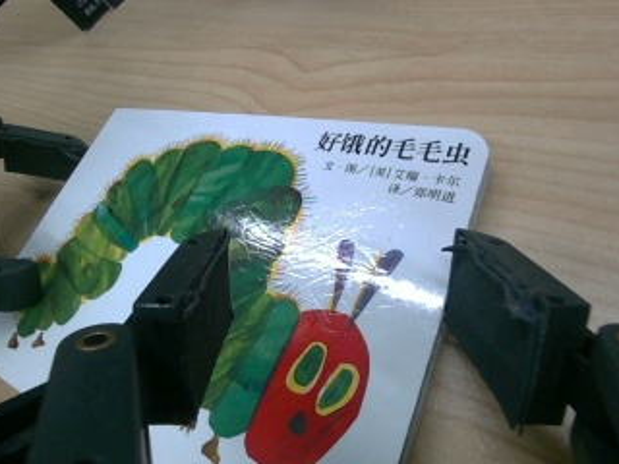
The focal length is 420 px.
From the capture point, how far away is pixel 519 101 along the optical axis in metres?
0.138

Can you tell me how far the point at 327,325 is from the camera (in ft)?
0.317

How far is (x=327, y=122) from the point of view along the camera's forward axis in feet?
0.478

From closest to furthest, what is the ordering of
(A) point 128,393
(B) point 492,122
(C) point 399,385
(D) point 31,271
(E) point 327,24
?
(A) point 128,393 → (C) point 399,385 → (B) point 492,122 → (D) point 31,271 → (E) point 327,24

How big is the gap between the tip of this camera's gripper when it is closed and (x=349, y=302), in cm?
1.8

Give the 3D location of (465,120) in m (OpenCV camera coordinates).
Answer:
(0.053, -0.038, 0.143)

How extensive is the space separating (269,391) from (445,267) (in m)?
0.057

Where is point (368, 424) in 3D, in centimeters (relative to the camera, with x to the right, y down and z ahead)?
(1.4, 4.5, 9.9)

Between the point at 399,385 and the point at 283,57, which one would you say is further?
the point at 283,57

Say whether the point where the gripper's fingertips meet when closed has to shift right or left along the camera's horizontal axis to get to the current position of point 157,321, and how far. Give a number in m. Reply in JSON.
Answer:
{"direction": "left", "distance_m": 0.031}

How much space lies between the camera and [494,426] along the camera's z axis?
9.9 cm

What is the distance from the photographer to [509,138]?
0.438ft

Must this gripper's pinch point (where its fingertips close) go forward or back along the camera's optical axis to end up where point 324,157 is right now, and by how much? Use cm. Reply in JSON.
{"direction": "forward", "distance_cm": 2.0}

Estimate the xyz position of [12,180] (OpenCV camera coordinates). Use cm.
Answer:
(-18.5, -3.2, 25.8)

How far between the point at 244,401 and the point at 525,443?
0.070m

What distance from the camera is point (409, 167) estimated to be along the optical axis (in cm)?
11.4

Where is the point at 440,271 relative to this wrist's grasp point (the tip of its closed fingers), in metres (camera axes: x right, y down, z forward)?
(0.021, 0.002, -0.019)

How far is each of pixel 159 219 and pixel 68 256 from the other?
0.163 feet

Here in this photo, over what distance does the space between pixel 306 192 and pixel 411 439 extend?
71 mm

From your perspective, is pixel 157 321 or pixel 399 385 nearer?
pixel 157 321

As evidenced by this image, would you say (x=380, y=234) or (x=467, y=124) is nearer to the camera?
(x=380, y=234)

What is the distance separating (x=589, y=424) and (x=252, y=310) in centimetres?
7.4

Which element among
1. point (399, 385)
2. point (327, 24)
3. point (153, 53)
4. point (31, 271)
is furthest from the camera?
point (153, 53)

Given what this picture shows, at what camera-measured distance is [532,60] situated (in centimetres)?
14.4

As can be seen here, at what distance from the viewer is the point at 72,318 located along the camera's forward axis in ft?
0.527

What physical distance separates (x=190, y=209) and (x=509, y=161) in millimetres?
110

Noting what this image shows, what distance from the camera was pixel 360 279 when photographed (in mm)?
99
